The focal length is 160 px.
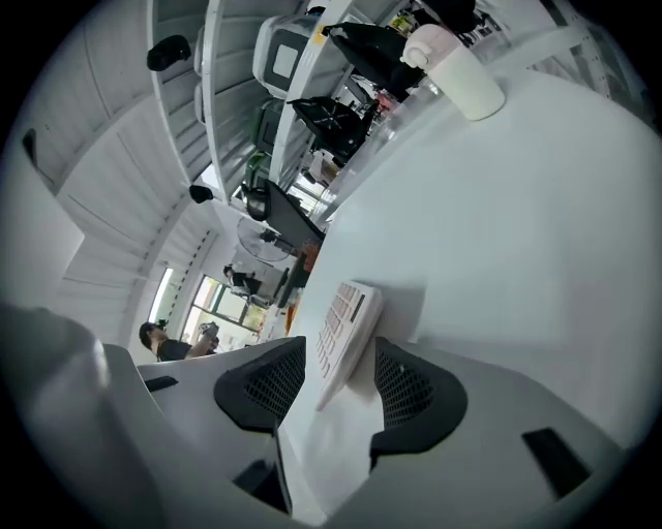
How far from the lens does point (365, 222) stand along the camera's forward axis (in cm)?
31.1

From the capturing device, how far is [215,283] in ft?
12.37

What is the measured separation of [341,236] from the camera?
0.40m

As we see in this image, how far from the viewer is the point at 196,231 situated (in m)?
3.00

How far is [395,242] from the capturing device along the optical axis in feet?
0.65

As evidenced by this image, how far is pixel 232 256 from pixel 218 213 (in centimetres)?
122.2

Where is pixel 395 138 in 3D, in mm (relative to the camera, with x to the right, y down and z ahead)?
(203, -447, 441)

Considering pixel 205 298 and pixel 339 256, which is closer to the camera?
pixel 339 256

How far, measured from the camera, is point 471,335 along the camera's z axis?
0.08 m

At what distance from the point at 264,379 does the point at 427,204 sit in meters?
0.22

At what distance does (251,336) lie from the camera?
154.12 inches

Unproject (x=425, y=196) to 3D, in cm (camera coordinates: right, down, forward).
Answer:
(11.3, -9.0, 17.7)

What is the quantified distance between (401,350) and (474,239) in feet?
0.35

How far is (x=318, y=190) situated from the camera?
13.587ft

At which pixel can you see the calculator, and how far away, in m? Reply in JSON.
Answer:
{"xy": [347, 324], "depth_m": 0.165}

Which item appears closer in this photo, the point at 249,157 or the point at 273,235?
the point at 249,157

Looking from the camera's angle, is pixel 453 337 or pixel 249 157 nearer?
pixel 453 337

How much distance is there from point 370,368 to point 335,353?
0.129ft
